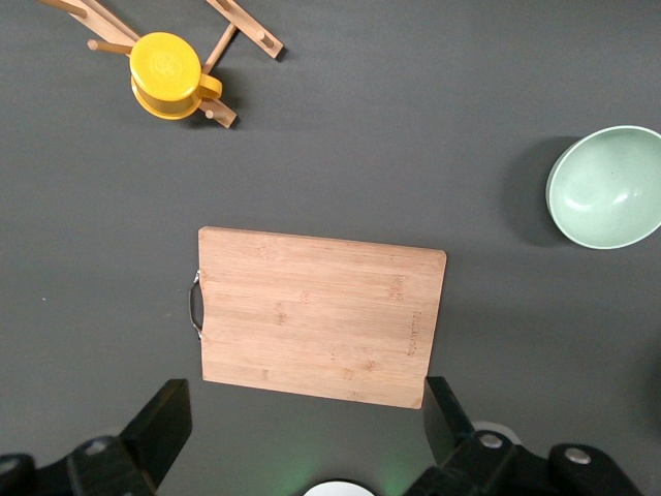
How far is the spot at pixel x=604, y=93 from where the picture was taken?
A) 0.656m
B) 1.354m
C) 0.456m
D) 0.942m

C) 0.456m

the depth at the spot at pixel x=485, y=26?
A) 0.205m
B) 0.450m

B) 0.450m

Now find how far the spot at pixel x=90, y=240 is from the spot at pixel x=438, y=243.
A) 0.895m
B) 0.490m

B) 0.490m

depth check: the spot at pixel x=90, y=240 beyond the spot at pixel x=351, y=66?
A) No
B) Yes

B) Yes

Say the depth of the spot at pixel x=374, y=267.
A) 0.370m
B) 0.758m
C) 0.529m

C) 0.529m

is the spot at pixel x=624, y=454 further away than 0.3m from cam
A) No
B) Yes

B) Yes

